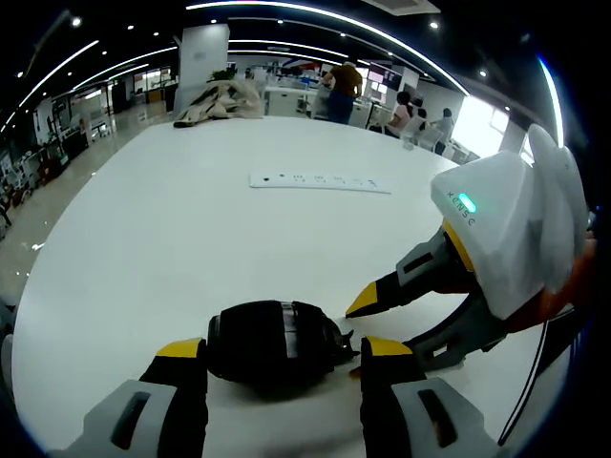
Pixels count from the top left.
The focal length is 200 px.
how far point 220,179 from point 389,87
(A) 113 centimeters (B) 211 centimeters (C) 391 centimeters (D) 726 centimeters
(C) 391 centimeters
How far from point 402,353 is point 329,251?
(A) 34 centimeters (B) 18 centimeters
(B) 18 centimeters
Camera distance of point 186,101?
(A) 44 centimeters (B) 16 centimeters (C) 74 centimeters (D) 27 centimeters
(C) 74 centimeters
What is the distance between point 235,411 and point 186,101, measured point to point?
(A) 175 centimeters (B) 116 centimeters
(B) 116 centimeters
